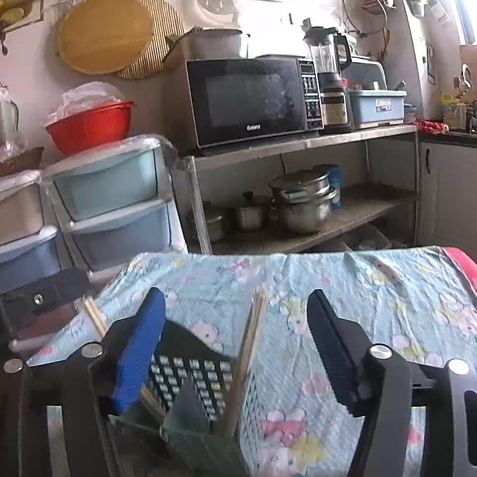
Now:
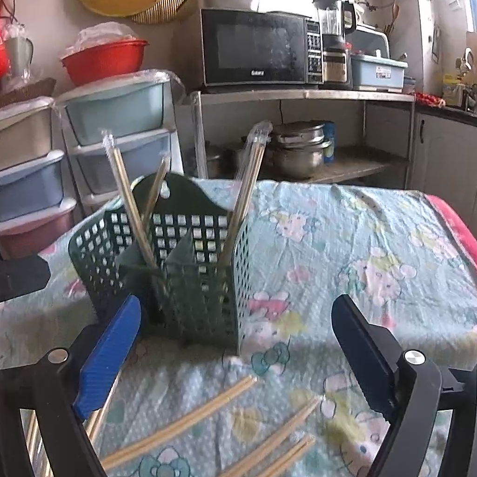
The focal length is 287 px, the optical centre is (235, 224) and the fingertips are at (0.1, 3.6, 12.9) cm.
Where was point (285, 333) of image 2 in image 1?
[302, 463]
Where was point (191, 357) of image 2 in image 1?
out of view
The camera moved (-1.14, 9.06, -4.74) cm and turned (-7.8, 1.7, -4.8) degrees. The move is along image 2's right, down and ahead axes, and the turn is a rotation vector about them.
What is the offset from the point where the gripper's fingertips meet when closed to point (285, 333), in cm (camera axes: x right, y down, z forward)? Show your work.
Match in image 1: (302, 463)
Lens distortion: too large to triangulate
Estimated depth ≈ 27.2 cm
Right of the camera ≈ 5.0 cm
Down from the camera ≈ 11.0 cm
From the fingertips = (right, down, depth) − fingertips = (5.0, 11.0, 27.2) − (0.1, 3.6, 12.9) = (4.9, 7.4, 14.3) cm
Between the fingers? no
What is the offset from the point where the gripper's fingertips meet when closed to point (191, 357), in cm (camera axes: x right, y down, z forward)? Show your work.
Match in image 1: out of view, so can't triangulate
Estimated depth ≈ 26.1 cm
Right of the camera ≈ -4.3 cm
Down from the camera ≈ 13.3 cm
From the fingertips = (right, down, depth) − fingertips = (-4.3, 13.3, 26.1) − (0.1, 3.6, 12.9) = (-4.4, 9.7, 13.2) cm
Between the fingers? no
